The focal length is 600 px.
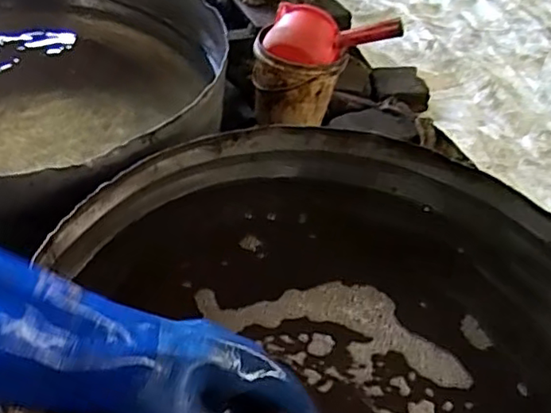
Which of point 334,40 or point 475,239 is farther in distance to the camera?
point 334,40

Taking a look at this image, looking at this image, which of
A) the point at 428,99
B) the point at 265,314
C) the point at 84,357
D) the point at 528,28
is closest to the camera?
the point at 84,357

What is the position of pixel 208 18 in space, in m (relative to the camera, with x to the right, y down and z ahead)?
(-0.108, -0.305, 0.953)

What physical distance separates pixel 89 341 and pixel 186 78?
0.733 m

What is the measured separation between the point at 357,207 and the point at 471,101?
33.93 inches

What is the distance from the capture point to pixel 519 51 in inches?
67.11

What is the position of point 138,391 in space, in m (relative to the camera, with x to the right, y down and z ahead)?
(-0.085, 0.114, 0.374)

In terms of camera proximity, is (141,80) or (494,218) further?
(141,80)

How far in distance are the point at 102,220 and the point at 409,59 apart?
1185 millimetres

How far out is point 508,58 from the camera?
5.461 feet

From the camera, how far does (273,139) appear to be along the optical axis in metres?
0.728

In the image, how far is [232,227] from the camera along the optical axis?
2.288ft

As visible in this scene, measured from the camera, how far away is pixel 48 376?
35.0 cm

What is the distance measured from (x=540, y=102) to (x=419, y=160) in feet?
3.191

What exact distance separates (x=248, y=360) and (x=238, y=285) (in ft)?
0.753

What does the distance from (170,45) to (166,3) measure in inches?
2.86

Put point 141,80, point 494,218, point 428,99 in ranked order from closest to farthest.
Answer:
point 494,218
point 141,80
point 428,99

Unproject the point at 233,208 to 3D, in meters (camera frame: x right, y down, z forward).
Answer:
(-0.051, 0.002, 0.720)

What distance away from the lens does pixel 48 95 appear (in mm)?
895

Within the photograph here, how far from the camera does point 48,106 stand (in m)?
0.870

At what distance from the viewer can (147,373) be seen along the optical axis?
0.376 meters

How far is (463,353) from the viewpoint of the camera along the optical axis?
62.6 centimetres
